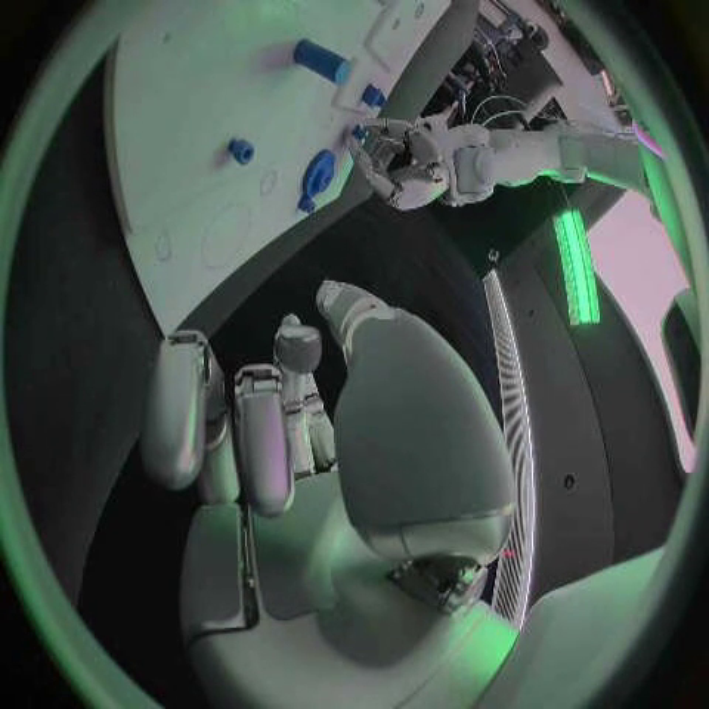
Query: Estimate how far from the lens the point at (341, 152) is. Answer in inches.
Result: It's 10 inches away.
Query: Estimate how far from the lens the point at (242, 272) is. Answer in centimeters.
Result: 25 centimeters or so.
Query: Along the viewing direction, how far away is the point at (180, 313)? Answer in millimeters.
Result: I'd estimate 162 millimeters.
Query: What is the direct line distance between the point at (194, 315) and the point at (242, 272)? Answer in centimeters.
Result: About 9 centimeters apart.
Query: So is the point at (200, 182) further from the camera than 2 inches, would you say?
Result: Yes.
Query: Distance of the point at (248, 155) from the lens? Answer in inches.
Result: Its depth is about 4 inches.
